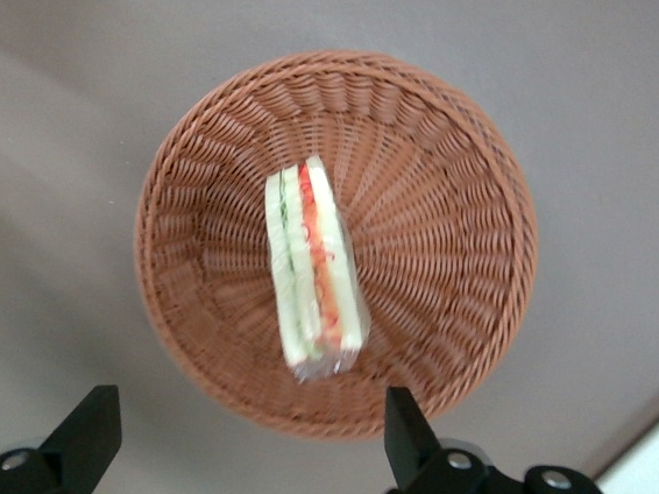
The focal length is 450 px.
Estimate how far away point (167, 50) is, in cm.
36.5
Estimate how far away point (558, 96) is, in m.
0.339
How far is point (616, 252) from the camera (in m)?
0.358
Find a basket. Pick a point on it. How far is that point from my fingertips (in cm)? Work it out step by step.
Where the fingertips would meet: at (256, 393), depth ≈ 16.3 cm
Basket: at (432, 196), depth ≈ 34.8 cm
Ahead = object depth - fingertip depth = 34.8 - 16.3 = 18.5 cm
Right of the fingertips ≈ 12.2 cm
Down from the fingertips ≈ -9.3 cm
Total distance = √(ahead² + right² + down²) = √(18.5² + 12.2² + (-9.3)²) = 24.0 cm
